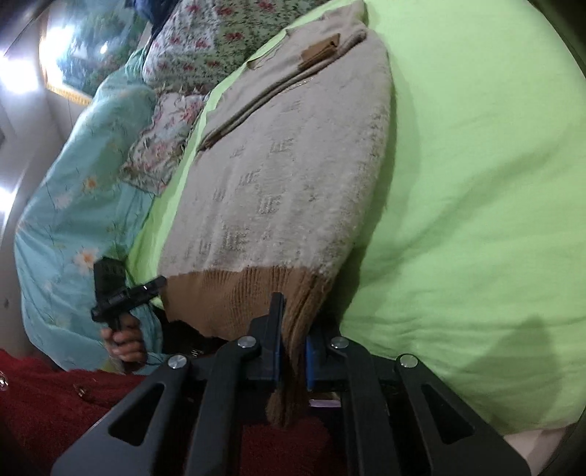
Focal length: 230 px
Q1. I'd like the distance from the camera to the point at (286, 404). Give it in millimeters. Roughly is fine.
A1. 87 mm

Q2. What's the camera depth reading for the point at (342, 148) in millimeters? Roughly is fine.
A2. 149 mm

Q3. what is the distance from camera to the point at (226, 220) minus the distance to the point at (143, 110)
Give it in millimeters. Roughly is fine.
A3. -421 mm

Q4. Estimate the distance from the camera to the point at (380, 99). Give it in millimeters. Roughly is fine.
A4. 137 mm

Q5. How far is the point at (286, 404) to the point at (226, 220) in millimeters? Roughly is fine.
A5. 192 mm

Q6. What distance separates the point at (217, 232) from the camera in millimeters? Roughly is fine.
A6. 242 mm

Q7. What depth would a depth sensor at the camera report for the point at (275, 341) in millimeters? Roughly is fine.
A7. 87 mm

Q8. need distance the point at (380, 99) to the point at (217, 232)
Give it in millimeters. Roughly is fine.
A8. 207 mm

